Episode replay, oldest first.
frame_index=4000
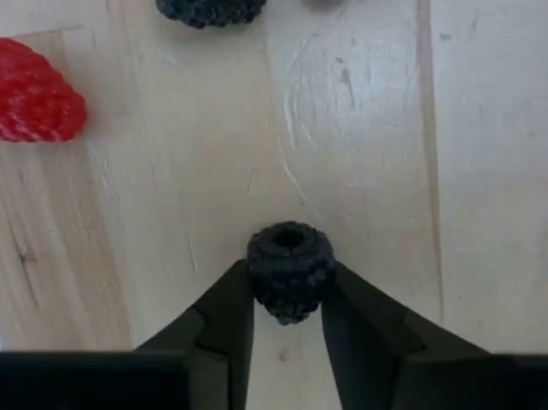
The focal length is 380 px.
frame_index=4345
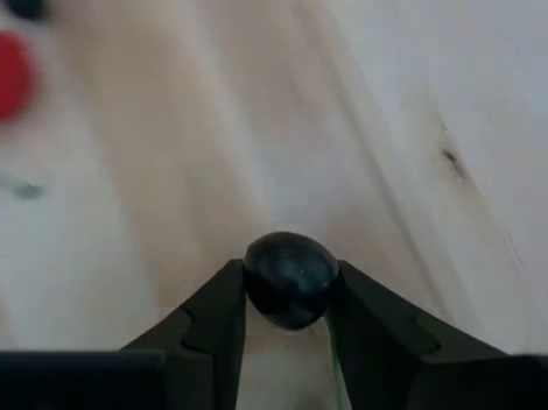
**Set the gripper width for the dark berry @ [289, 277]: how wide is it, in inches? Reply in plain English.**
roughly 0.9 inches

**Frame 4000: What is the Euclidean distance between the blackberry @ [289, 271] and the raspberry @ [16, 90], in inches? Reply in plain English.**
Roughly 2.8 inches.

